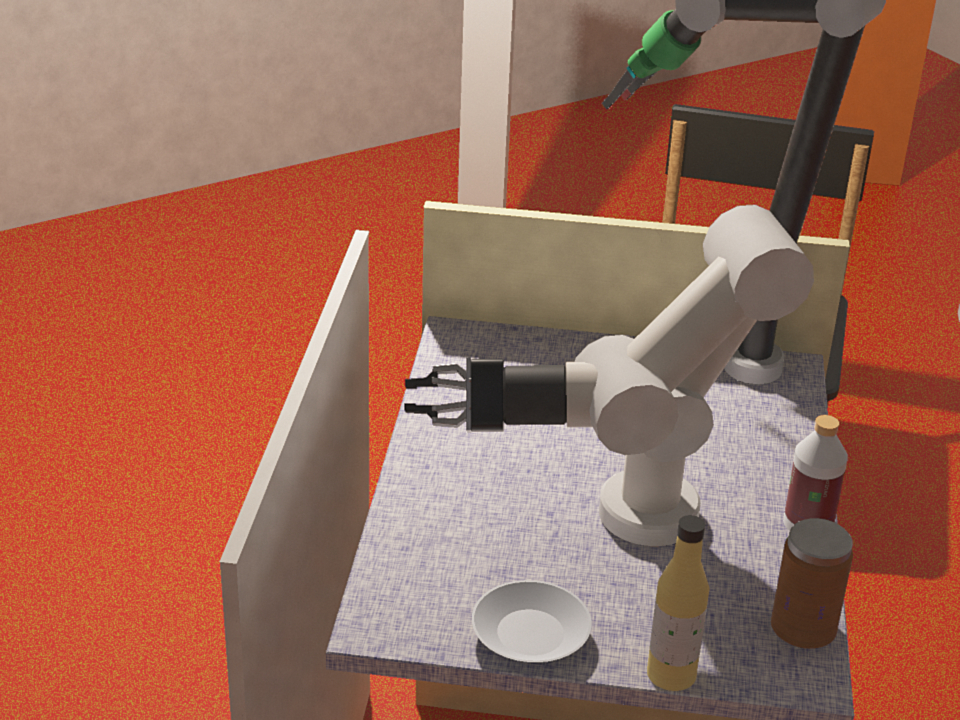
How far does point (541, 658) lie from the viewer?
193.6 cm

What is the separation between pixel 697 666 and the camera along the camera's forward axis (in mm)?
1921

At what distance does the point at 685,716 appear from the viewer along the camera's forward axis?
9.893 ft

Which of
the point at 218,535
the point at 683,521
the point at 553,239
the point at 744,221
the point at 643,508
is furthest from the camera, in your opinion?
the point at 218,535

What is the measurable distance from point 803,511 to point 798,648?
0.739ft

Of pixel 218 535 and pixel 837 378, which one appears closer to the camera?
pixel 837 378

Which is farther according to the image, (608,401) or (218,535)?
(218,535)

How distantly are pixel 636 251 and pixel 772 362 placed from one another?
26.9cm

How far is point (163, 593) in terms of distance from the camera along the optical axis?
3.330 meters

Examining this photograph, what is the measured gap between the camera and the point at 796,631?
1.970m

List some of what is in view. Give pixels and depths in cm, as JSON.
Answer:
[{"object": "plate", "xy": [531, 621], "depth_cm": 200.5}, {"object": "jar", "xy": [812, 583], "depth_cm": 192.4}]

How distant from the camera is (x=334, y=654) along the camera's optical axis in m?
1.953

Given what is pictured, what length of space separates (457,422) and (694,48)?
2.261 feet

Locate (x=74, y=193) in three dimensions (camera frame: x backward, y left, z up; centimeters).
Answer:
(-465.1, 117.1, 48.1)

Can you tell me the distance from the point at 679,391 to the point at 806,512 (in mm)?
271

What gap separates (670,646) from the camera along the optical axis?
1882 millimetres

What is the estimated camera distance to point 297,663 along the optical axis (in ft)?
7.637

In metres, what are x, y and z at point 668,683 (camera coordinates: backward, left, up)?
(-1.913, -0.224, -0.384)
